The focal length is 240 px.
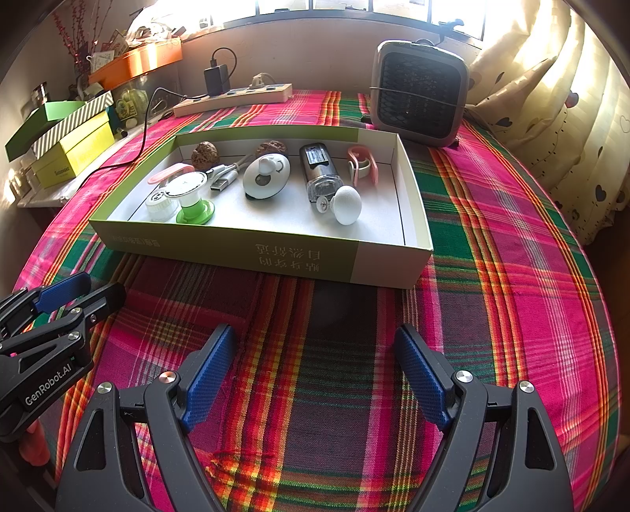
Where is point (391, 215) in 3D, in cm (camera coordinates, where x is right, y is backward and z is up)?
(5.8, -17.1, 3.6)

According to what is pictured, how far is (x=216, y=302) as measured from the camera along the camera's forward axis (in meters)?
0.132

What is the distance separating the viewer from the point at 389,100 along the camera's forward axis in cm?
22.9

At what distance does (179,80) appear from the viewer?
18.41 inches

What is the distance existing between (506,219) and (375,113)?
19.4cm

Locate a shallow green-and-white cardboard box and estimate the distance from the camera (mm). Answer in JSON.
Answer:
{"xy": [299, 252], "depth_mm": 120}

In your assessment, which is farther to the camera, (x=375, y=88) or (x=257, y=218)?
(x=375, y=88)

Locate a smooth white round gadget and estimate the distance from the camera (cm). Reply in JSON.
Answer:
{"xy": [267, 176], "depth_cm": 17.4}

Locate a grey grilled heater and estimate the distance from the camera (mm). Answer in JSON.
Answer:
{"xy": [419, 93], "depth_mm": 208}

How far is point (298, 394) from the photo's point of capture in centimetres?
10.2

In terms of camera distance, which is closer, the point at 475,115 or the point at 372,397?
the point at 372,397

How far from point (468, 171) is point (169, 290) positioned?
1.040ft

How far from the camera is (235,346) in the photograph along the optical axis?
113mm

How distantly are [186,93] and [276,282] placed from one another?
2.361 feet

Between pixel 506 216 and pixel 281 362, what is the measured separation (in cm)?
23.8

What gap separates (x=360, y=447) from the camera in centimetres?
8.5

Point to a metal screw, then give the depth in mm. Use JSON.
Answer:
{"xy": [345, 205], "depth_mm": 150}

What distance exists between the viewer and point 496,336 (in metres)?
0.113

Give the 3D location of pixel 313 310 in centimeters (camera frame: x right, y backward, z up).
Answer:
(0.0, -12.9, -2.5)

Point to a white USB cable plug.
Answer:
[223,182]

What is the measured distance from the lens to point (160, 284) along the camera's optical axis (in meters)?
0.139

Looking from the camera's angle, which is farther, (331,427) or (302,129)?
(302,129)
